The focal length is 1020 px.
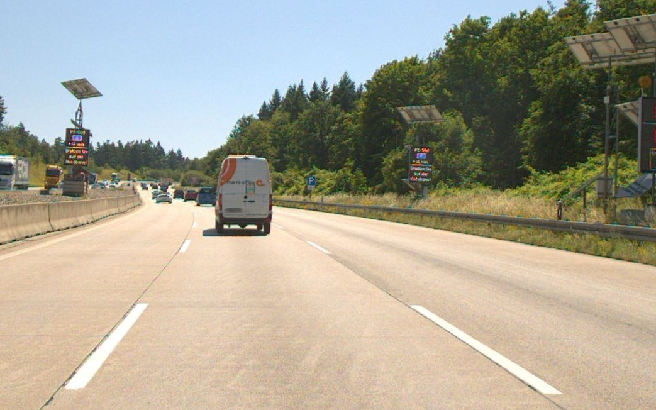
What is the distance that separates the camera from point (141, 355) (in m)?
9.54

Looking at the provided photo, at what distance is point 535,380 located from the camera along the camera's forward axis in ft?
28.0

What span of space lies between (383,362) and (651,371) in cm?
235

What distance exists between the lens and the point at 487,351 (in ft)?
33.0

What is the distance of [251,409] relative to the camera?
23.6 ft

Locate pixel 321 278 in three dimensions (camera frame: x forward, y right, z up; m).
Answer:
(18.12, -0.13, -1.24)

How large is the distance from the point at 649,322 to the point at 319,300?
14.6 ft

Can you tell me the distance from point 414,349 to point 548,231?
22.0m

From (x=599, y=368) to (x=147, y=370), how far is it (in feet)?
13.0

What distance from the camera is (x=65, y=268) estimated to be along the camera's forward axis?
19614 millimetres

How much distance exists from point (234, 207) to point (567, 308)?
70.0 feet

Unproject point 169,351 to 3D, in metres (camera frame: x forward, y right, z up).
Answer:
(9.80, -1.54, -1.35)

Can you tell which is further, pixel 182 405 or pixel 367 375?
pixel 367 375

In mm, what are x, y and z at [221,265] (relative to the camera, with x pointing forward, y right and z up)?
(21153, -2244, -1208)

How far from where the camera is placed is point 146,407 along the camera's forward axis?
23.5 ft

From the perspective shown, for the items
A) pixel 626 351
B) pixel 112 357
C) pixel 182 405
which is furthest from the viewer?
pixel 626 351

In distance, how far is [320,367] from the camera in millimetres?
8992

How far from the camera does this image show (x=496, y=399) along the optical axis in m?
7.84

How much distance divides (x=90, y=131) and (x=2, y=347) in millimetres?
49850

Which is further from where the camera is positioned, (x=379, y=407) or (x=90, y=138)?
(x=90, y=138)

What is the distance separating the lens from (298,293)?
15452 millimetres

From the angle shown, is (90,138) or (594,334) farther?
(90,138)

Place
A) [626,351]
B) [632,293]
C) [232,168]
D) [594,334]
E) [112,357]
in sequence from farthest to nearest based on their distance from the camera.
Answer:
[232,168] > [632,293] > [594,334] > [626,351] > [112,357]
